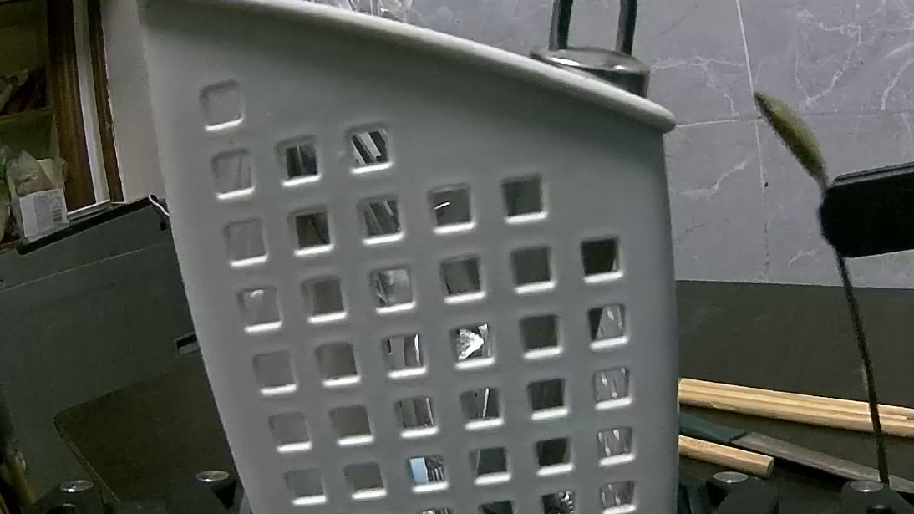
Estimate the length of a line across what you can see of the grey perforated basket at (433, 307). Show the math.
True span ≈ 7.2 cm
Opposite edges: (188, 301), (674, 296)
Span in pixels = sqrt((674 - 188)^2 + (301 - 296)^2) = 486 px
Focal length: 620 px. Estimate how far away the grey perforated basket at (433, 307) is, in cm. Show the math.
Distance = focal length * true span / span in pixels = 620 * 7.2 / 486 = 9.2 cm
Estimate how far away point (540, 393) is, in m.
0.093
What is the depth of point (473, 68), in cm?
7.9
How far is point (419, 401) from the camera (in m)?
0.093
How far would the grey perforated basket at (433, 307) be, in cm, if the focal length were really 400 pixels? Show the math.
Distance = focal length * true span / span in pixels = 400 * 7.2 / 486 = 5.9 cm
